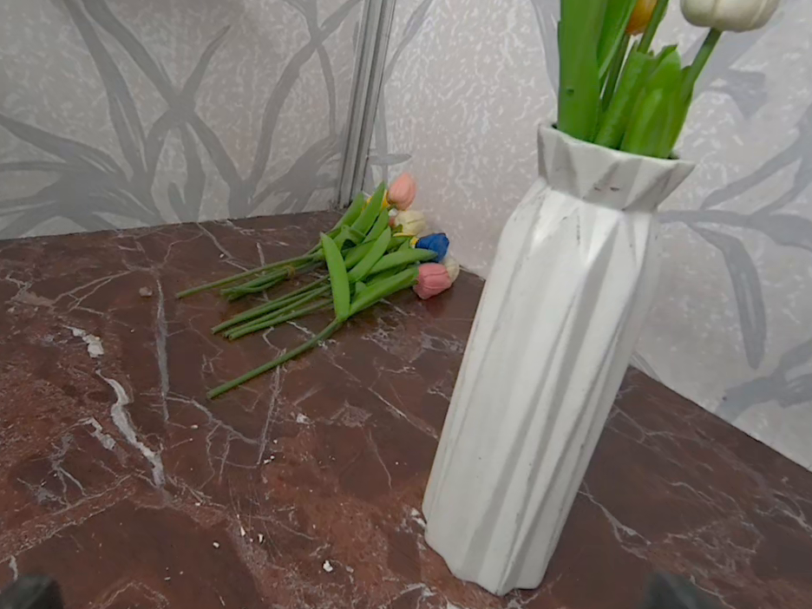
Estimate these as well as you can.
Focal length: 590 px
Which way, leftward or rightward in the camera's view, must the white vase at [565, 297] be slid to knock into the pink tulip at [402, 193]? Leftward.
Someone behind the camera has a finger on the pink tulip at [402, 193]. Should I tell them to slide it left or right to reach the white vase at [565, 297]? Right.
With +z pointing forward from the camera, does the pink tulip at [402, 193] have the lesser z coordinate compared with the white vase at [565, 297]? No.
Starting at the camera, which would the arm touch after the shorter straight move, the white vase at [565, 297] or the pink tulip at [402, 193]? The white vase.
